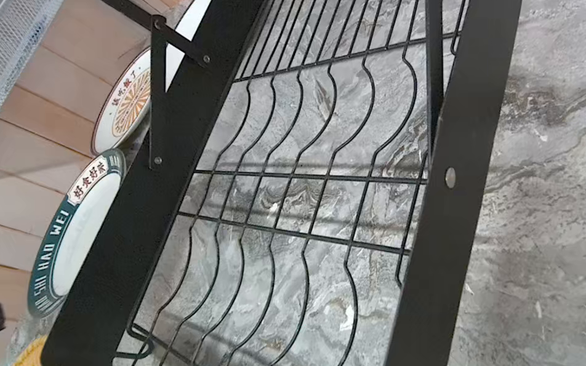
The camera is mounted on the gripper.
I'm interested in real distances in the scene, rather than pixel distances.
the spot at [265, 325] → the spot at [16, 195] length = 60 cm
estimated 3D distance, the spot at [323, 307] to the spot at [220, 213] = 16 cm
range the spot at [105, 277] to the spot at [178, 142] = 12 cm
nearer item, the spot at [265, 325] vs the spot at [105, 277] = The spot at [265, 325]
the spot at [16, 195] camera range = 74 cm
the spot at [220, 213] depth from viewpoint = 39 cm
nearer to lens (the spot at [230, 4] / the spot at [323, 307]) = The spot at [323, 307]
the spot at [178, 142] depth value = 40 cm
